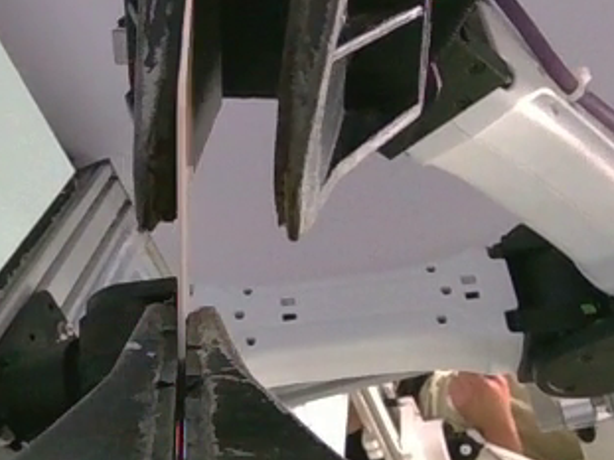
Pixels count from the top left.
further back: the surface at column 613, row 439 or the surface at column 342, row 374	the surface at column 613, row 439
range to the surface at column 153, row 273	33.2 inches
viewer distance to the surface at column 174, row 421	3.6 inches
